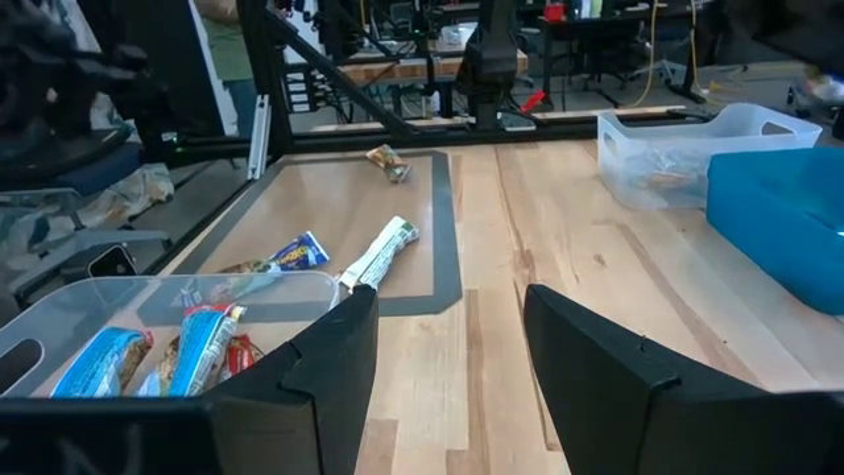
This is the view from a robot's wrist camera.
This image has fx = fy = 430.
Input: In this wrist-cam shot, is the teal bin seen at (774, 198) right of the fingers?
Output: yes
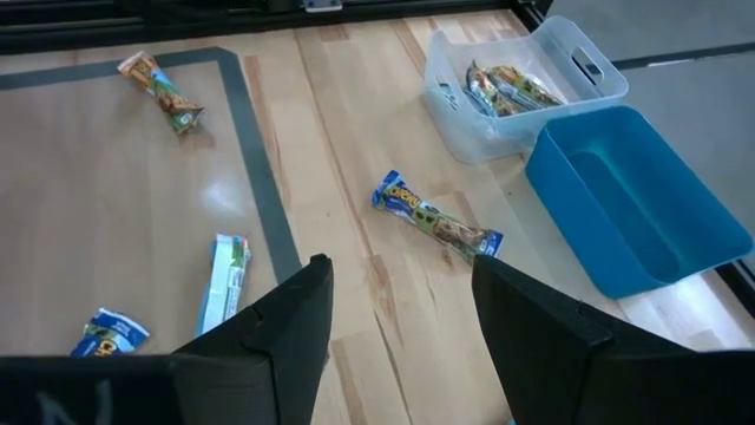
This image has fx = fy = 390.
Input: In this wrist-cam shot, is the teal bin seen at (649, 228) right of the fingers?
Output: yes
